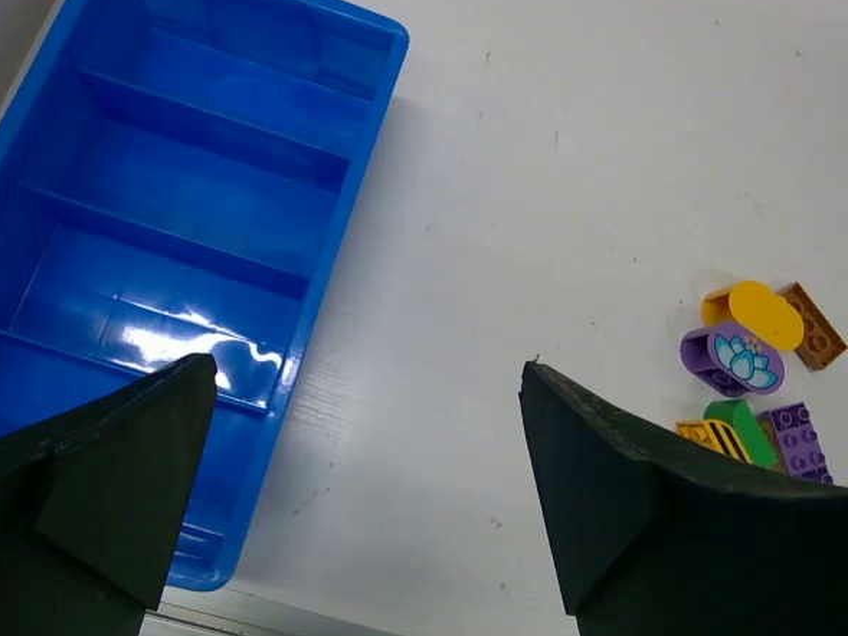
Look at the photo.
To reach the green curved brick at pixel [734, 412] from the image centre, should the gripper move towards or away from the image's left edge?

Away from

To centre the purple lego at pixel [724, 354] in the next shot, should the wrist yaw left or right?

Right

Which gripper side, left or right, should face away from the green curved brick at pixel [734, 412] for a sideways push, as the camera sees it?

Left

